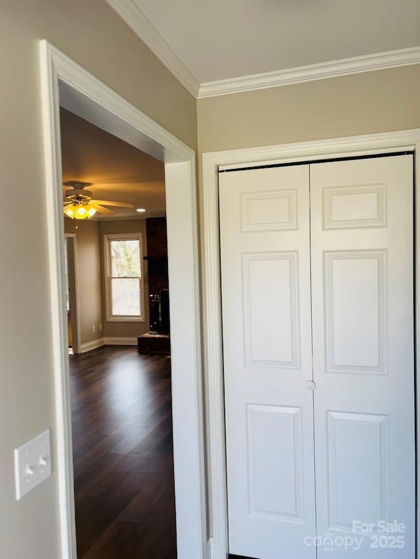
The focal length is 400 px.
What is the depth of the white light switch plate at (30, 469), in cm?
93.5
